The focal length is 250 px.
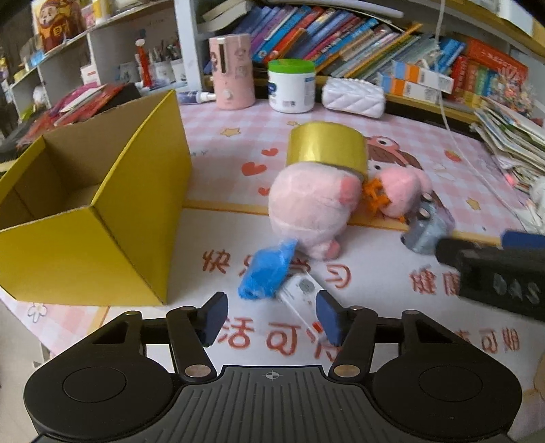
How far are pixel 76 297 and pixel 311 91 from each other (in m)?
0.485

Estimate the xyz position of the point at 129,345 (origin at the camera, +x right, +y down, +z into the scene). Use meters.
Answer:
(-0.047, 0.036, 0.067)

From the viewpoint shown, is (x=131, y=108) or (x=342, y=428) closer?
(x=342, y=428)

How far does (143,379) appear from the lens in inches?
2.04

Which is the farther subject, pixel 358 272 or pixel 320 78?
pixel 320 78

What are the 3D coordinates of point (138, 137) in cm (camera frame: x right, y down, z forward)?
(-10.4, -7.5, 16.5)

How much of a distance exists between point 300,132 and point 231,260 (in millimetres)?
137

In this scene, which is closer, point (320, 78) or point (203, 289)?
point (203, 289)

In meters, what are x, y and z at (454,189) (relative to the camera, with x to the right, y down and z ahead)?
(0.261, -0.065, 0.297)

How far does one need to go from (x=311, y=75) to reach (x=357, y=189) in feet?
1.106

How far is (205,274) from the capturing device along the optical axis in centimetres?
22.0

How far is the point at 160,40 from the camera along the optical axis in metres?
0.651

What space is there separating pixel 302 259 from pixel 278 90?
1.129ft

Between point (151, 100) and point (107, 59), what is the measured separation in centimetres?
67.7

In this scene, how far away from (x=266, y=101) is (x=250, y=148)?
0.717ft

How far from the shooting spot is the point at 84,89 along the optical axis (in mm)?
562

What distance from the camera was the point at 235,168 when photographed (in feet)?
1.072

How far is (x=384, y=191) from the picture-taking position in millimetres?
234

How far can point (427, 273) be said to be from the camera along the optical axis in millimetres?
212

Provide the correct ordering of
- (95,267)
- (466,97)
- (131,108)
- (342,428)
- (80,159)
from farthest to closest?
(466,97) > (80,159) > (131,108) > (95,267) > (342,428)

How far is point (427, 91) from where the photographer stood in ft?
1.410

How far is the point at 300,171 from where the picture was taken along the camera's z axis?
0.193 meters

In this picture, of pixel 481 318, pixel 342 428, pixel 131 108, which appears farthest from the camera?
pixel 131 108
